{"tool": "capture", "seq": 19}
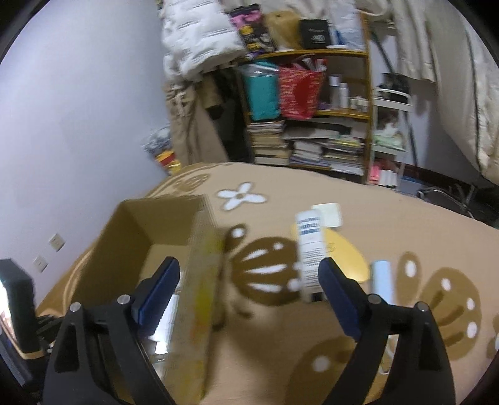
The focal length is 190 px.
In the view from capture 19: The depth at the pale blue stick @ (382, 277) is 191 mm.
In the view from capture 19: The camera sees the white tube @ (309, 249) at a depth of 245 mm.
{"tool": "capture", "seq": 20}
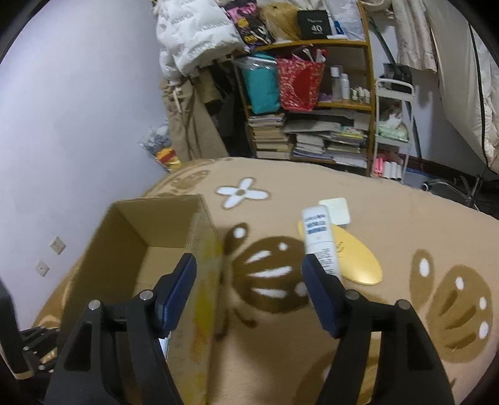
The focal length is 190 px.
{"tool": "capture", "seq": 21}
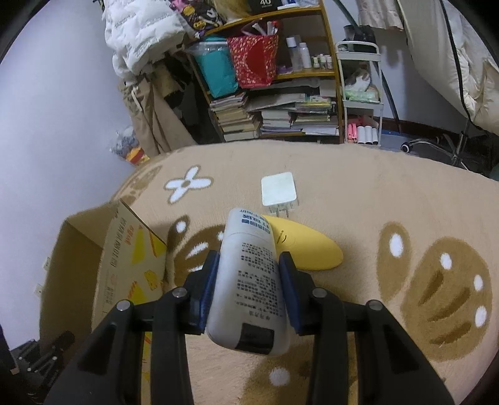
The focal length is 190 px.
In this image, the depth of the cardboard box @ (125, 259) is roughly 161 mm.
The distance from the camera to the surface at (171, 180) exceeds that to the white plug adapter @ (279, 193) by 127 mm.
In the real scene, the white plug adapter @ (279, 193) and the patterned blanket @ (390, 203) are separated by 154 mm, point to point.
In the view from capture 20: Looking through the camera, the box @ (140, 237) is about 275 mm away.
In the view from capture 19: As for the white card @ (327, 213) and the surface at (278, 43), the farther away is the surface at (278, 43).
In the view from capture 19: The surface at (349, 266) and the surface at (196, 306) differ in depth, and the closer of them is the surface at (196, 306).
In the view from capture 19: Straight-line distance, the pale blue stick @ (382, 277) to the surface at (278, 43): 1083 mm.
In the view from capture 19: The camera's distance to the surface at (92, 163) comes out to 834 mm.
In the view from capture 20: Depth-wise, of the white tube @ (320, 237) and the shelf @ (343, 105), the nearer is the white tube.
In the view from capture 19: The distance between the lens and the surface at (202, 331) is 174 mm.
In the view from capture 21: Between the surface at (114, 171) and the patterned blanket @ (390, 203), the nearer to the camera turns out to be the patterned blanket @ (390, 203).
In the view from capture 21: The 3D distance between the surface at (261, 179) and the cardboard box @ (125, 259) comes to 224 mm.
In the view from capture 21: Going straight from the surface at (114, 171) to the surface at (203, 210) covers 1106 mm.
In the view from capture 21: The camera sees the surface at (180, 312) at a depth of 66 mm.
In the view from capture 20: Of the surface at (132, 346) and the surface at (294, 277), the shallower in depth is the surface at (132, 346).
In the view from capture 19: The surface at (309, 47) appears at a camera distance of 628 mm.
